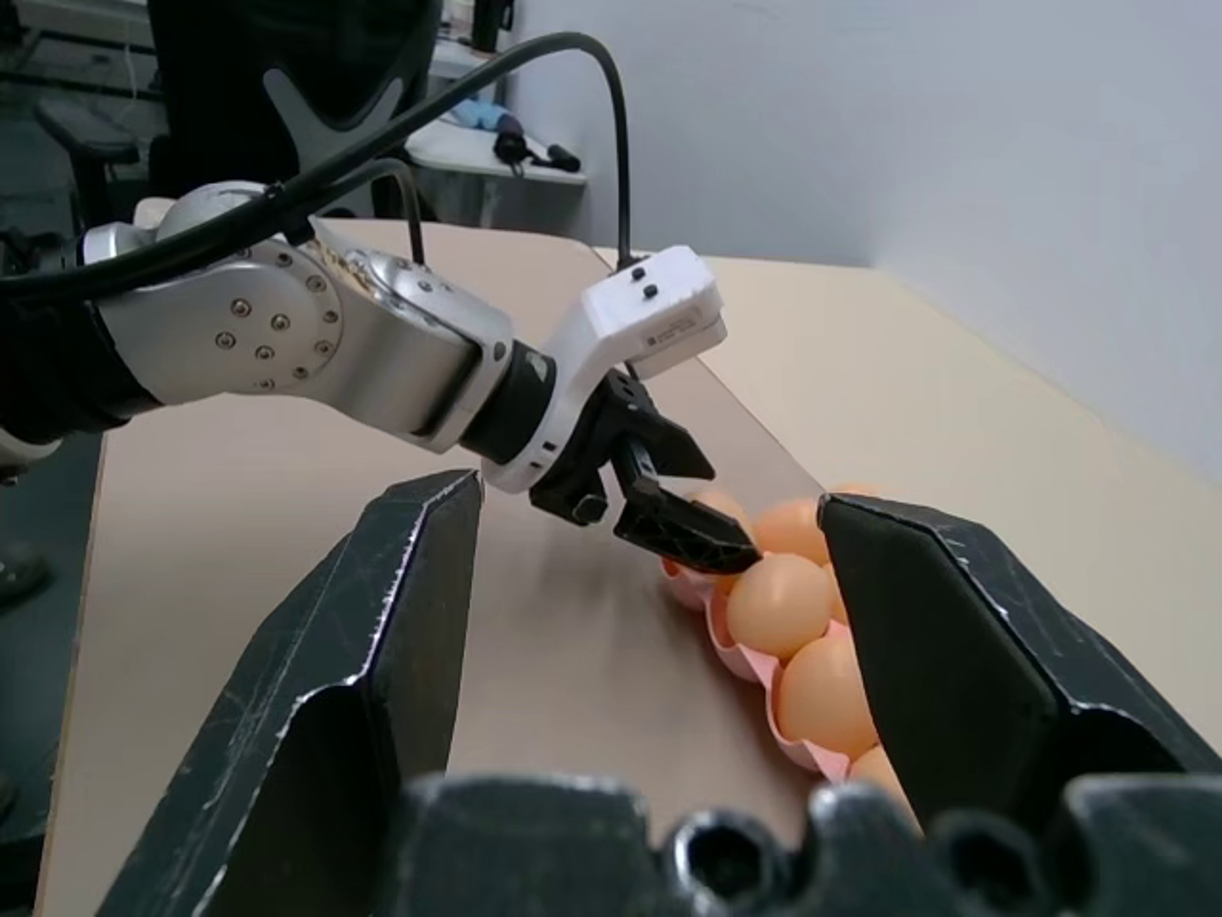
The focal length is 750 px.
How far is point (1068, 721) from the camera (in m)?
0.060
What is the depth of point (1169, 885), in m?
0.052
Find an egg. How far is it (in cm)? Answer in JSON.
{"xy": [821, 696], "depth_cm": 27.1}
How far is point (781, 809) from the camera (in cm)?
27.3
